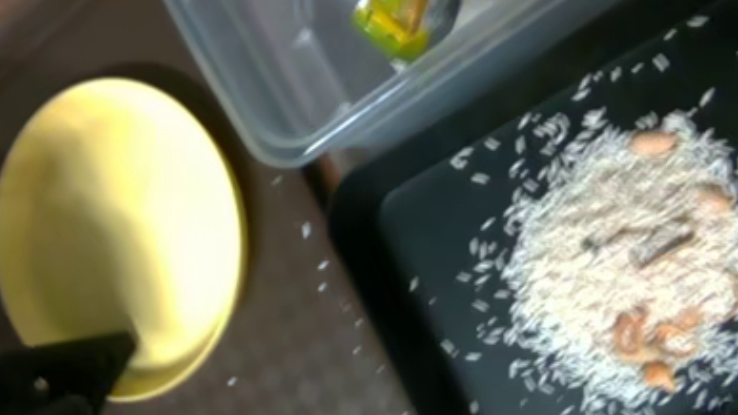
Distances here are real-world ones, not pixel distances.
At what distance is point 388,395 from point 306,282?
0.239 feet

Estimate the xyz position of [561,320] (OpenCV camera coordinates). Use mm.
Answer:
(89, 52, 279)

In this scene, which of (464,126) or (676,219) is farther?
(464,126)

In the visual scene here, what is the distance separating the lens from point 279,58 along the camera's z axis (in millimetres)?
314

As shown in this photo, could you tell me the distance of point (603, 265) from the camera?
27.1 centimetres

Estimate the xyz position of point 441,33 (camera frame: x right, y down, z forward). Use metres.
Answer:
(0.032, -0.075, 0.269)

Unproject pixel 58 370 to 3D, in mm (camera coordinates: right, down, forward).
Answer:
(-157, 83, 316)

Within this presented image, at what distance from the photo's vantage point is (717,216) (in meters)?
0.253

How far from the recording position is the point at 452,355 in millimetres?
300

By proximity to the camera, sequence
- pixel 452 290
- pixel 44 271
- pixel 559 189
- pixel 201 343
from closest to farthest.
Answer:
pixel 559 189 → pixel 452 290 → pixel 201 343 → pixel 44 271

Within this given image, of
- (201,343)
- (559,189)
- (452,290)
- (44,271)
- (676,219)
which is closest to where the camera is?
(676,219)

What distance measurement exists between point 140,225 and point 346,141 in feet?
0.632

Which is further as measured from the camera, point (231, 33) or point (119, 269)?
point (119, 269)

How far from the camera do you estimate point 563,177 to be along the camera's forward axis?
27.9 cm

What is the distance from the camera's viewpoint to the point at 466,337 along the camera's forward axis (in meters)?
0.298

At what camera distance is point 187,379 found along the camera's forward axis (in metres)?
0.362

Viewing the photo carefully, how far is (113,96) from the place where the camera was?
380 millimetres

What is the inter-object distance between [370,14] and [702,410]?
224 mm

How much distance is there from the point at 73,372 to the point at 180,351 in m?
0.058

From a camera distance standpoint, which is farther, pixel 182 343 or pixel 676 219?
pixel 182 343

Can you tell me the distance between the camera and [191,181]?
0.359 metres

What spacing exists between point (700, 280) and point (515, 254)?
0.261ft

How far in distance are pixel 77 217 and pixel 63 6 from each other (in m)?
0.132
